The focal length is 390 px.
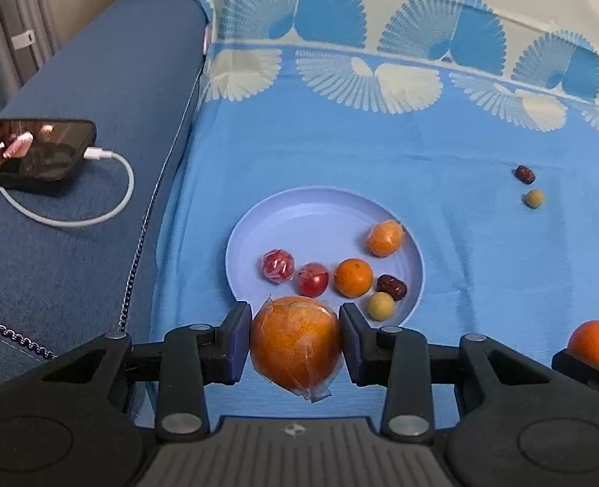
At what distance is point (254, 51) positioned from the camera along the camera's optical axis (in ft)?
2.05

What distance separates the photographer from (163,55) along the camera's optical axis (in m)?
0.44

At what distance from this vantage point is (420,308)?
38.0cm

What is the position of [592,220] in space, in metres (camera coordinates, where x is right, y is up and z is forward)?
(0.452, 0.027, 0.469)

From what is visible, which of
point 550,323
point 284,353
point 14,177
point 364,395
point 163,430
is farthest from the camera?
point 550,323

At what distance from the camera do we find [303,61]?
0.65 meters

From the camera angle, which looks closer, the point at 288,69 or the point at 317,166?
the point at 317,166

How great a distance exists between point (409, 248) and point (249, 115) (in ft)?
1.07

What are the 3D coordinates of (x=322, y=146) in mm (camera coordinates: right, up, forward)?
(32, 137, 533)

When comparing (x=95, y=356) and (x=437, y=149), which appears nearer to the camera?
(x=95, y=356)

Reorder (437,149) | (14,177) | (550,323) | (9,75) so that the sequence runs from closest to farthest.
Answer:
1. (14,177)
2. (550,323)
3. (437,149)
4. (9,75)

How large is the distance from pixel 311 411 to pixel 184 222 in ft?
0.79

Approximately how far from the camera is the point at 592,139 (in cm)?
59.7

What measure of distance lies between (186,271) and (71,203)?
15.0 centimetres

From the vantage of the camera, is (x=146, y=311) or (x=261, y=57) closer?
(x=146, y=311)

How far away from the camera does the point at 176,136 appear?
0.47 m

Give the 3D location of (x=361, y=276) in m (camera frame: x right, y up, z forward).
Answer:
(0.060, -0.032, 0.368)

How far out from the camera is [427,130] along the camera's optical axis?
0.57 m

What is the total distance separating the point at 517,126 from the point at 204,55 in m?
0.57

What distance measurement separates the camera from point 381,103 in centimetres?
60.5

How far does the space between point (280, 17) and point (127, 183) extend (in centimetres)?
46.2

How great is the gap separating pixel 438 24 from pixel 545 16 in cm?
25.7

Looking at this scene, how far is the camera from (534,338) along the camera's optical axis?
1.168ft
